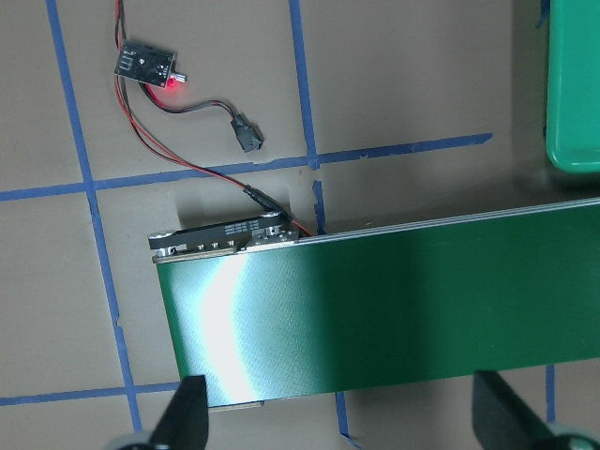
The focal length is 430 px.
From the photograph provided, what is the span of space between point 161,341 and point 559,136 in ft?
1.541

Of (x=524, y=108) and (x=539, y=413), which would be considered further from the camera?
(x=539, y=413)

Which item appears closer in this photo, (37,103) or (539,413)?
(37,103)

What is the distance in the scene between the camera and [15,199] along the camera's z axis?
466mm

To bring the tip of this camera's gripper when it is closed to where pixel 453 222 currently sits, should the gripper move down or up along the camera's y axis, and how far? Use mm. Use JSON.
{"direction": "up", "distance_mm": 61}

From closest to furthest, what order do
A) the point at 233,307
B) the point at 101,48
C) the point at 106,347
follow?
the point at 233,307, the point at 101,48, the point at 106,347

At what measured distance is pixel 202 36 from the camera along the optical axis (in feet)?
1.418

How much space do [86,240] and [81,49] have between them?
197mm

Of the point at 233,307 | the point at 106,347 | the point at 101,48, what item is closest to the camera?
the point at 233,307

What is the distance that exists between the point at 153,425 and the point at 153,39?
1.409 ft

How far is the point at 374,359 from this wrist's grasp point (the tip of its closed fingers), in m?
0.269

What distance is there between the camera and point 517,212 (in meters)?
0.392

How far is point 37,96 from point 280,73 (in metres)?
0.252

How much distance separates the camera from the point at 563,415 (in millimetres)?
501

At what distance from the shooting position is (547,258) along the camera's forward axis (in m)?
0.396

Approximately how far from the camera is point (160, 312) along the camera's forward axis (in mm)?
487

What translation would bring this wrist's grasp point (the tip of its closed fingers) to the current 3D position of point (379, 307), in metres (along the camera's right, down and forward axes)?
(0.059, 0.017, 0.245)

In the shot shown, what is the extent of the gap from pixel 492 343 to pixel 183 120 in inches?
14.79

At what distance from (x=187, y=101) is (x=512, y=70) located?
0.329 meters

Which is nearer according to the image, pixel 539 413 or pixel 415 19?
pixel 415 19

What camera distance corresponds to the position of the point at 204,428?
0.142 meters

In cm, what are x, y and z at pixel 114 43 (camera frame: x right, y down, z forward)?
(-18.8, -18.4, 43.5)

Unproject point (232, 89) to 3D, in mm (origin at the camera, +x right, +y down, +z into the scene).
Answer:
(-71, -139, 441)

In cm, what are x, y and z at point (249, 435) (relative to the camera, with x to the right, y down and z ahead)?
(-6.2, 24.6, 51.3)

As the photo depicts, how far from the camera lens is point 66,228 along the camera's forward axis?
471mm

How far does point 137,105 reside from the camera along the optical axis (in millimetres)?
446

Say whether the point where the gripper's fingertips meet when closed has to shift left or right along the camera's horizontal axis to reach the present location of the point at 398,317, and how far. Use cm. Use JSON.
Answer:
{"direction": "right", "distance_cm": 7.8}
